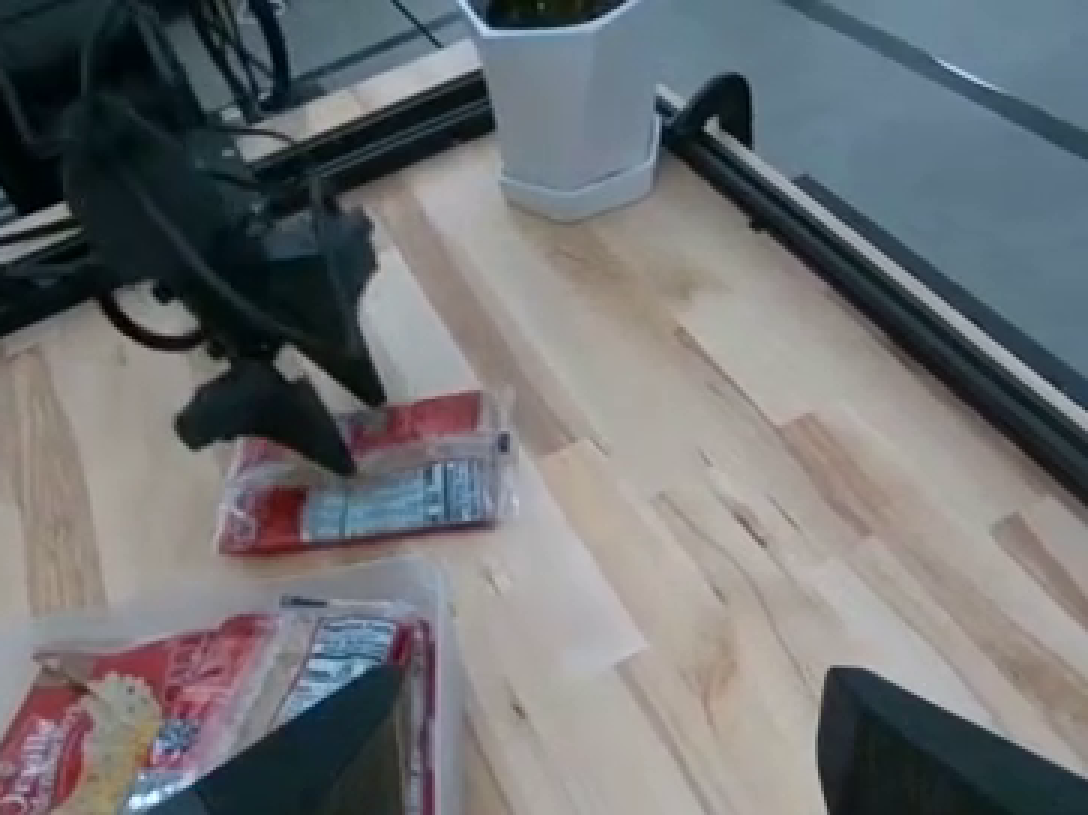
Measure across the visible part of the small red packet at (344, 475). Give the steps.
Physical span ≈ 17.8 cm
Edge pixels: (224, 491), (507, 454)
Span in the image = √((507 − 224)² + (491 − 454)²) = 285 px
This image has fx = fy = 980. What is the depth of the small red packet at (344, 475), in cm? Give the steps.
Distance from the camera = focal length × physical span ÷ span in the image = 980 × 17.8 ÷ 285 = 61.2 cm
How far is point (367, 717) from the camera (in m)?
0.091
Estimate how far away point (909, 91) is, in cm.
253.0
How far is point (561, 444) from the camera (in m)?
0.584
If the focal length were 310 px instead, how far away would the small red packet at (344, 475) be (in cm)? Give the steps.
Distance from the camera = focal length × physical span ÷ span in the image = 310 × 17.8 ÷ 285 = 19.4 cm
